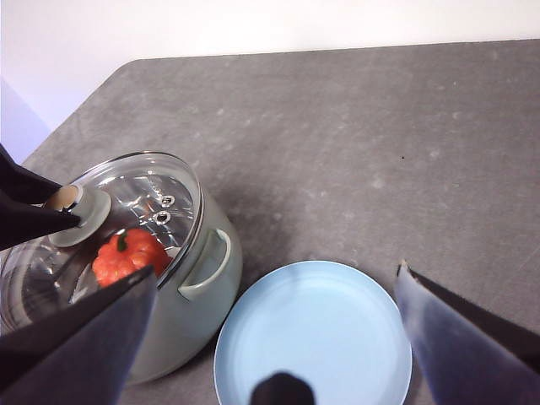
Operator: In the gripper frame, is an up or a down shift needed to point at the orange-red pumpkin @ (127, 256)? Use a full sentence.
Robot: For pointing at the orange-red pumpkin @ (127, 256), the required vertical shift in the end effector's frame is down.
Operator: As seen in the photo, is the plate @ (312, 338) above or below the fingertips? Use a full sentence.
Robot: The plate @ (312, 338) appears below the fingertips in the photo.
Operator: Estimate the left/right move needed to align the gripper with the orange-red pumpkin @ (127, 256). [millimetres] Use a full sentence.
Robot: The horizontal offset in the image from the tool tip to the orange-red pumpkin @ (127, 256) is 163 mm to the left.
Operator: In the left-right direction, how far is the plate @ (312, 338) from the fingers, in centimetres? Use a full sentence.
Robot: To line the gripper up with the plate @ (312, 338), it needs to move 3.9 cm to the right.
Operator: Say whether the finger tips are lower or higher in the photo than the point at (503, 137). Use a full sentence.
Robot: In the photo, the finger tips appear lower than the point at (503, 137).
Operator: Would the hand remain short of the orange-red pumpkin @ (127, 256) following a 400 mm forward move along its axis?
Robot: No
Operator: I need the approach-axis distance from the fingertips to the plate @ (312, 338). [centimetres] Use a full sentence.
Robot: Looking down the gripper's axis, the fingertips are behind the plate @ (312, 338) by 21.2 cm.
